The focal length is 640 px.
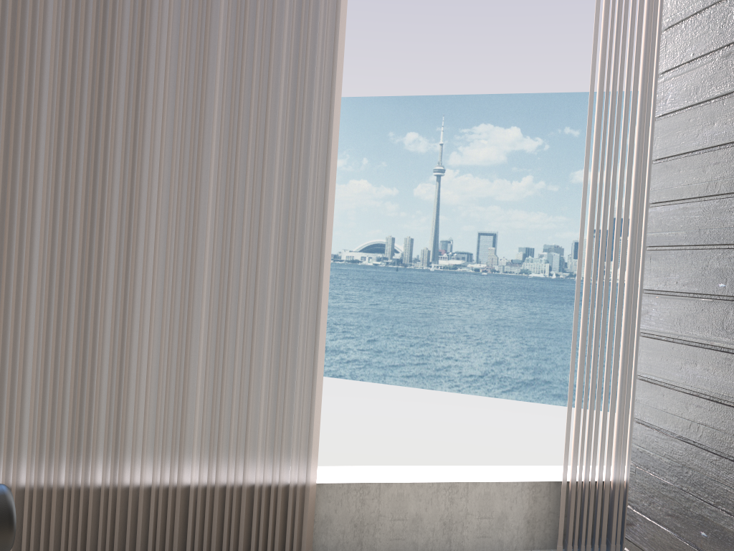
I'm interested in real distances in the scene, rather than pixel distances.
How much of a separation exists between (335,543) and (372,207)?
3083 centimetres

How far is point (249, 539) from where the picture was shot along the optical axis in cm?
214

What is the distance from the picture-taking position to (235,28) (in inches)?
80.7

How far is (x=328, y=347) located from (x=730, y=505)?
3224cm

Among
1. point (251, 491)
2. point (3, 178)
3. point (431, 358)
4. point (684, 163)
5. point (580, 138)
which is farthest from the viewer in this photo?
point (431, 358)

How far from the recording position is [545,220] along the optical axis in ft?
98.7

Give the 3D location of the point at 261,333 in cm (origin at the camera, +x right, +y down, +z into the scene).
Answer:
(-35, 19, 212)

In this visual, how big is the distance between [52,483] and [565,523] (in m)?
1.82

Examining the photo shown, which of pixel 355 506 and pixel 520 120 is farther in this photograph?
pixel 520 120

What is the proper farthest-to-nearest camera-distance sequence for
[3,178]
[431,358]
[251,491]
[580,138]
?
[431,358], [580,138], [251,491], [3,178]

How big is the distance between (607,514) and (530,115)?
3004cm

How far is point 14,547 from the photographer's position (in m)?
1.96

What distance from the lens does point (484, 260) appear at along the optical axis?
31.0 metres

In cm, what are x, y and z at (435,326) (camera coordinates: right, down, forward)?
(341, 252, 3170)

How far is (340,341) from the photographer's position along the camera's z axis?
3326cm

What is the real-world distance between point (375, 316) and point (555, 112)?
13.2 m

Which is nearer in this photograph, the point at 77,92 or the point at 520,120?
the point at 77,92

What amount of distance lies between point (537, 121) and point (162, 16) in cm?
3027

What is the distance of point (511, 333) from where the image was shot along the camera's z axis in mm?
30552

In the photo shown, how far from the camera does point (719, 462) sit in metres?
1.54

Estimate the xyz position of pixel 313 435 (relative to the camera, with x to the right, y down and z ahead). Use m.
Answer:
(-0.18, 0.54, 2.14)

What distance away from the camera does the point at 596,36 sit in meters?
2.31

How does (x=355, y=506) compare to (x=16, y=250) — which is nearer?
(x=16, y=250)
